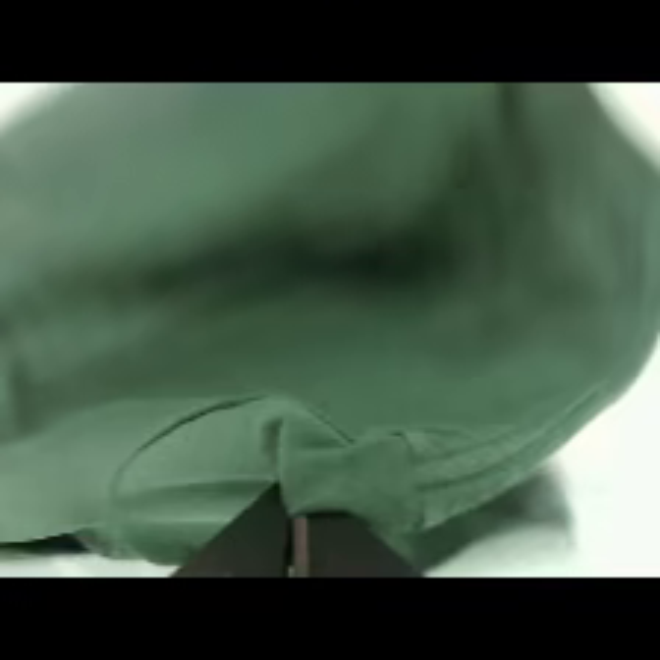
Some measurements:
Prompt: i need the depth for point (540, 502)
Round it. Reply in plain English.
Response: Depth: 27 centimeters.

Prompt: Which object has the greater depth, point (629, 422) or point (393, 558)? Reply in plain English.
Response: Point (629, 422), I'd say.

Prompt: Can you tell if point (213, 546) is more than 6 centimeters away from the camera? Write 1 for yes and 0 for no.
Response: 1

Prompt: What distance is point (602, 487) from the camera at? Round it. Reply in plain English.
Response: The depth is 26 centimeters.

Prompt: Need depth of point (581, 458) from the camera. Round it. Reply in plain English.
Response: Looks like 27 centimeters.

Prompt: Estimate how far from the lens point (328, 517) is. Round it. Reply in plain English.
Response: 16 centimeters from the camera.

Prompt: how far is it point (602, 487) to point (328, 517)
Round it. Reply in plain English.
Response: approx 15 centimeters

